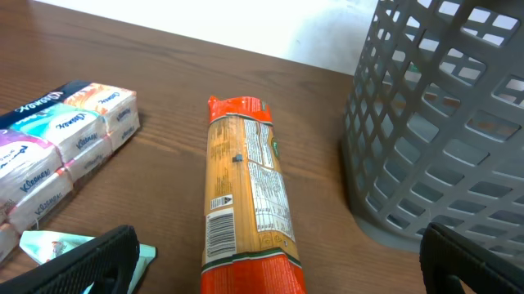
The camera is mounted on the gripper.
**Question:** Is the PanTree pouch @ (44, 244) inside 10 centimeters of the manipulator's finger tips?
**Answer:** no

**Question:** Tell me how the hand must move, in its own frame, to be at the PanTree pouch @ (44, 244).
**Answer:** left: 14.5 centimeters, down: 6.3 centimeters, forward: 5.7 centimeters

